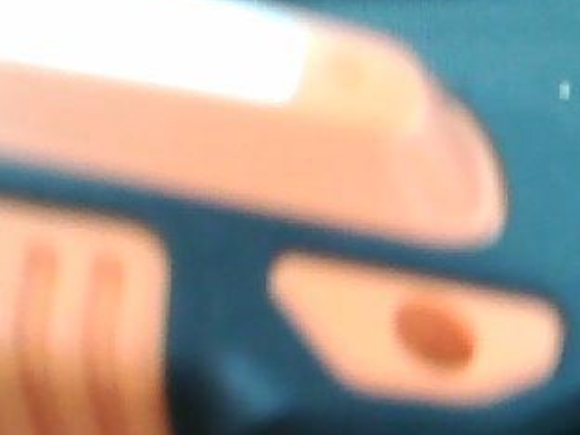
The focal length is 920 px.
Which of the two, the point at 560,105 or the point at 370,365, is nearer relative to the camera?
the point at 370,365

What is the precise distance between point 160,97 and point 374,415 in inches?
1.00

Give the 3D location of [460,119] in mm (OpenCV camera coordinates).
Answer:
(13, -7, 68)

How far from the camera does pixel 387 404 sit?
0.051 metres

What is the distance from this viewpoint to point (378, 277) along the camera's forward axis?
0.186 feet

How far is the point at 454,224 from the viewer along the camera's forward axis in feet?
0.198

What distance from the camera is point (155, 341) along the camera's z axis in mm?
52

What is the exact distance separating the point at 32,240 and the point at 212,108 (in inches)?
0.59

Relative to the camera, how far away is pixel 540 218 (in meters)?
0.062

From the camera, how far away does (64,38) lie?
0.065 m

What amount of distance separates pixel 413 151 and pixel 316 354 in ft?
0.058

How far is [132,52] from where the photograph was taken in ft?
0.214

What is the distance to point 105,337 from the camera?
5.2 centimetres

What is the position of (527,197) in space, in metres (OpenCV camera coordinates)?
(0.016, -0.001, 0.064)

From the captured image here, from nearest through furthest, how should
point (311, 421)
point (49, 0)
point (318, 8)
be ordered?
point (311, 421)
point (49, 0)
point (318, 8)

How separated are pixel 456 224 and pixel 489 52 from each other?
507 mm

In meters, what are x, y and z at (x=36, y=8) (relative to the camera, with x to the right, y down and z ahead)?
(-0.019, -0.015, 0.069)

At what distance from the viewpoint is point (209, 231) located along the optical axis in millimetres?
56

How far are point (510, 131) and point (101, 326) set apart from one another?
35mm

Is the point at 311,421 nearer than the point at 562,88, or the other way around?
the point at 311,421

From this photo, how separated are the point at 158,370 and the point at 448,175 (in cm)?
2.4

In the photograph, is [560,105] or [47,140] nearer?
[47,140]

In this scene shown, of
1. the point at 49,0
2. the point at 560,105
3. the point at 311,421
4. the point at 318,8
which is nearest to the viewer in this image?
the point at 311,421
